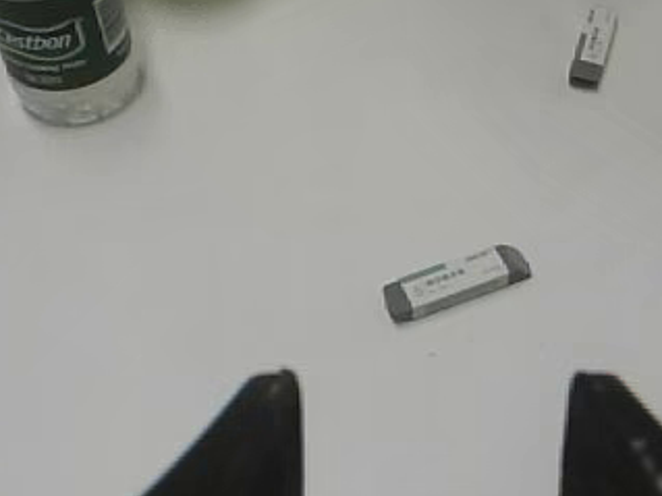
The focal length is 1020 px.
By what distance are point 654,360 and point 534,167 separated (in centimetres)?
11.7

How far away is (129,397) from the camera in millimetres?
413

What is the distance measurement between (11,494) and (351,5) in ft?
1.033

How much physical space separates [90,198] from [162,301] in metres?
0.070

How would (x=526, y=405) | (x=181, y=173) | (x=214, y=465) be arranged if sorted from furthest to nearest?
(x=181, y=173), (x=526, y=405), (x=214, y=465)

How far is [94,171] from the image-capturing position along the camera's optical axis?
489 mm

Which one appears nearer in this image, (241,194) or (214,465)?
(214,465)

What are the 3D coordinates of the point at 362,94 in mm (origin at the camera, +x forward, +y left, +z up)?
(522, -16, 79)

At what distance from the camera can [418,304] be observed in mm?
433

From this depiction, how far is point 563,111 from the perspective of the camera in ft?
1.685

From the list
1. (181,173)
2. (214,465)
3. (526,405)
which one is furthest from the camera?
(181,173)

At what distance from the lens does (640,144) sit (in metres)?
0.498

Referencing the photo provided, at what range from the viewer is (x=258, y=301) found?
1.445ft

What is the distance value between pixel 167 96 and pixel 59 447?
0.194 meters

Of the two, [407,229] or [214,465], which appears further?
[407,229]

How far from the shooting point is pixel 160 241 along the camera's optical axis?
46.1 cm

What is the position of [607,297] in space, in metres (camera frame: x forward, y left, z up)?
(0.439, -0.120, -0.022)

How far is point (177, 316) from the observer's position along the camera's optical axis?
43.7 cm

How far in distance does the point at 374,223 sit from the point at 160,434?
0.441 feet

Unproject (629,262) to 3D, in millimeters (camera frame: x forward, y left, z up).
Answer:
(451, -134, -7)

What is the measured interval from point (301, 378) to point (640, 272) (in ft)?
0.518

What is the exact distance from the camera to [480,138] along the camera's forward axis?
502 mm
